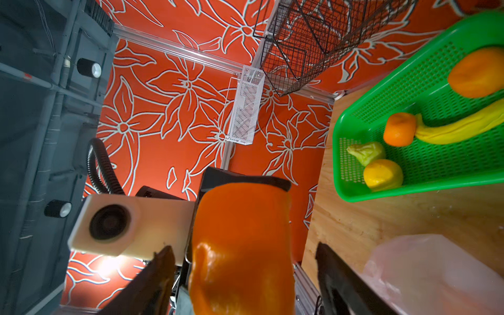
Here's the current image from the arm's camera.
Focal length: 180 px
1. In the gripper frame, what is the left/right and up/down move toward the thin pink plastic bag located at <422, 273> (cm)?
Move the gripper 23.2 cm right and 14.7 cm down.
2. Distance the end effector must still advance to draw level with the thin pink plastic bag located at <422, 273> (cm)?
7.4 cm.
